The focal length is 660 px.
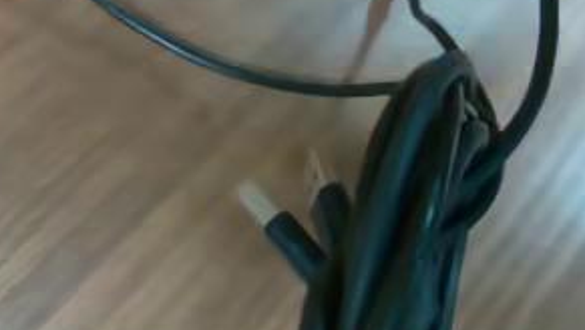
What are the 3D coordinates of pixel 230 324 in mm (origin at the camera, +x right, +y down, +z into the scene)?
(-19, 48, 199)

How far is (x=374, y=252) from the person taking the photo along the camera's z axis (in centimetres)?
9.8

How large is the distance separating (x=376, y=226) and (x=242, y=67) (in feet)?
0.406

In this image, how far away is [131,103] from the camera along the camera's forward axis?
205 mm

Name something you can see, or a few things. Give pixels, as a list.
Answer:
- cables [421, 192]

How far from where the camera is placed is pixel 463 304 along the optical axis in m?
0.216

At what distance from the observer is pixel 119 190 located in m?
0.199

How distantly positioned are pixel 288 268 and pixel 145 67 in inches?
3.04

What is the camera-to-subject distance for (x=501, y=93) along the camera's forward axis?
23.4 cm

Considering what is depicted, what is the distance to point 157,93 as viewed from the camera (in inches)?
8.16

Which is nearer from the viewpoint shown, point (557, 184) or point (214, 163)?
point (214, 163)

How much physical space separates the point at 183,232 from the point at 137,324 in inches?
1.18

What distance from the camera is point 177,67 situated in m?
0.210

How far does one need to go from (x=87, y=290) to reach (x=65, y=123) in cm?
5.0

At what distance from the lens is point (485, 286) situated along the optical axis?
0.717ft

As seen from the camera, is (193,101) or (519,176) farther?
(519,176)

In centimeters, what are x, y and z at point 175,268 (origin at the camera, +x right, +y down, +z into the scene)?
(-3.5, 3.1, 19.8)
